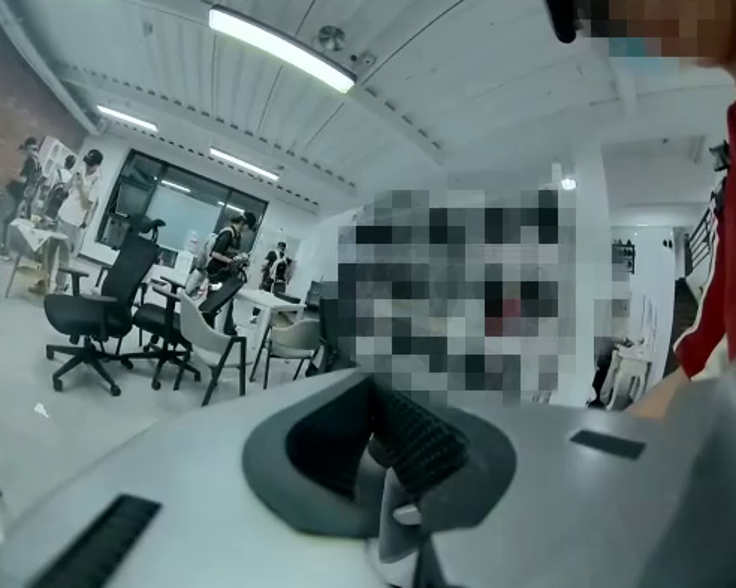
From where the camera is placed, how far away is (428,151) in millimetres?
2099

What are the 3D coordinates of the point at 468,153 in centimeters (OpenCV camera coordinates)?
(116.6, -156.7, 212.7)

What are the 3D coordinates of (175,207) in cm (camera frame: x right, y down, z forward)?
(-412.9, -171.2, 370.5)

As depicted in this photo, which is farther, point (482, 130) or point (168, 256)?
point (168, 256)

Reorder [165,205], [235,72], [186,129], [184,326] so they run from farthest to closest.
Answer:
1. [165,205]
2. [186,129]
3. [235,72]
4. [184,326]

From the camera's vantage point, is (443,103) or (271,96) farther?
(271,96)

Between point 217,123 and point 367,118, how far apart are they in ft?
7.599

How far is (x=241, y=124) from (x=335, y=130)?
1485 mm

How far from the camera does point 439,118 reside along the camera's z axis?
1753 mm

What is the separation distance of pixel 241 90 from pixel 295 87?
744 mm

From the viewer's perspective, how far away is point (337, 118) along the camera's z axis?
2.086 m

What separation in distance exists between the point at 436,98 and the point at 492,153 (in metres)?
0.935

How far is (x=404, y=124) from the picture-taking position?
1866 mm

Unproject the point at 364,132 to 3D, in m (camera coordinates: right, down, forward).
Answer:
(-0.042, -1.885, 2.230)

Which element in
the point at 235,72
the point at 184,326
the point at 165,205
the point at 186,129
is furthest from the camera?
the point at 165,205

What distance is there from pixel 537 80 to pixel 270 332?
2972mm

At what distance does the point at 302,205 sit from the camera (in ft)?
15.707

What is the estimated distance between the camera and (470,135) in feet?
6.040

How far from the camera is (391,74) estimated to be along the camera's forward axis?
1.356 metres

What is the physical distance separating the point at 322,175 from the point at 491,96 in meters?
2.819

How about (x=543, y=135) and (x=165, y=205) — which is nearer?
(x=543, y=135)

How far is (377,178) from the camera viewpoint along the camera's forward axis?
10.762 feet

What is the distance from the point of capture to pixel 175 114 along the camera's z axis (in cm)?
199.0
